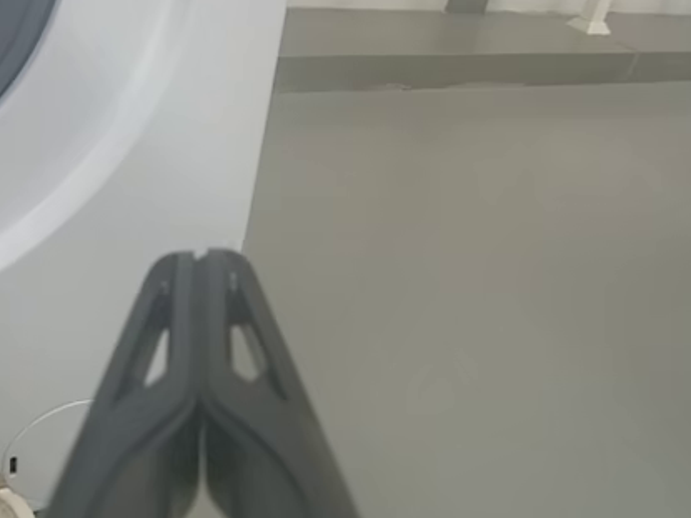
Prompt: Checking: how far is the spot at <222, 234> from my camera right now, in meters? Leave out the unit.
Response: 0.521

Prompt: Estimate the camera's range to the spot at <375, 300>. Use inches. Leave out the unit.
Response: 37.4

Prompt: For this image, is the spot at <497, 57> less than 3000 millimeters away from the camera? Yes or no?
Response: yes

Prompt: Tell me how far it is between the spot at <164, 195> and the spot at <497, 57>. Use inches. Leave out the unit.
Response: 47.1

